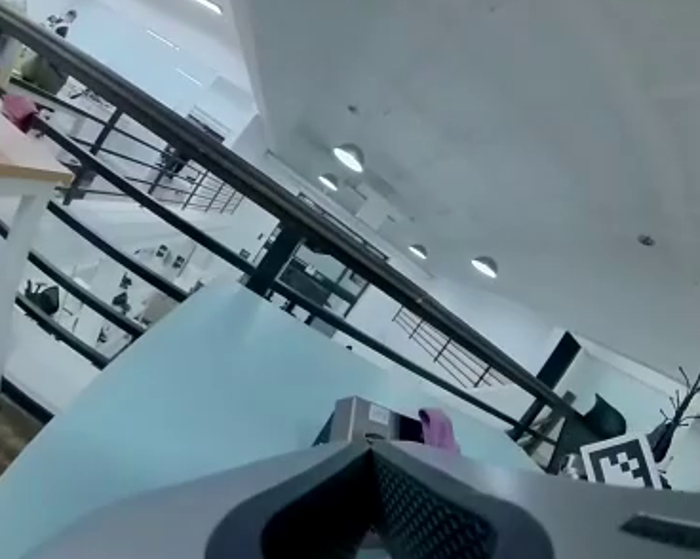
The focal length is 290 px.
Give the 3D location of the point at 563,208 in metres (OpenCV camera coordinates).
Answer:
(2.565, -0.898, 2.898)

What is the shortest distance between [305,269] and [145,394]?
789.6cm

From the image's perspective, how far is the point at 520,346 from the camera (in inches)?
193.35

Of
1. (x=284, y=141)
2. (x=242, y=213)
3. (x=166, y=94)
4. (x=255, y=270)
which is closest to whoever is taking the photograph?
(x=255, y=270)

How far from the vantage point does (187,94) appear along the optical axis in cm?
419.2

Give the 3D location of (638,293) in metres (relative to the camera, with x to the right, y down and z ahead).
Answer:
(3.657, 0.144, 2.646)

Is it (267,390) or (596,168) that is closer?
(267,390)

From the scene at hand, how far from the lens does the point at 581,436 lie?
42.46 inches

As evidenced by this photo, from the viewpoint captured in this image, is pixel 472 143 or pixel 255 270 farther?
pixel 472 143

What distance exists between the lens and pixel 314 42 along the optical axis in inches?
112.63

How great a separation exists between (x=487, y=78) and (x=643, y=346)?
4.35 meters

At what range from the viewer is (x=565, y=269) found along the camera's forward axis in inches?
139.69

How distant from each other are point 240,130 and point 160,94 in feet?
4.89

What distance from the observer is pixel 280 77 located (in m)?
3.35

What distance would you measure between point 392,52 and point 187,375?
3.84 meters

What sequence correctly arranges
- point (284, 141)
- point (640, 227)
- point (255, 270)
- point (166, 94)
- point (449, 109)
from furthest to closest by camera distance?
1. point (284, 141)
2. point (166, 94)
3. point (449, 109)
4. point (640, 227)
5. point (255, 270)

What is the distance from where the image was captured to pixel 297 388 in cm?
43.5

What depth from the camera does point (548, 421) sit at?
350.1 cm

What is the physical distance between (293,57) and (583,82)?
3117 millimetres

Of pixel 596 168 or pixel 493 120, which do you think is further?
pixel 493 120

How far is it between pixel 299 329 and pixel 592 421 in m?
1.55

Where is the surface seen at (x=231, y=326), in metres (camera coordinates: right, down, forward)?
(-0.207, 0.080, 0.482)

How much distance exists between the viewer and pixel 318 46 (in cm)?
297.5
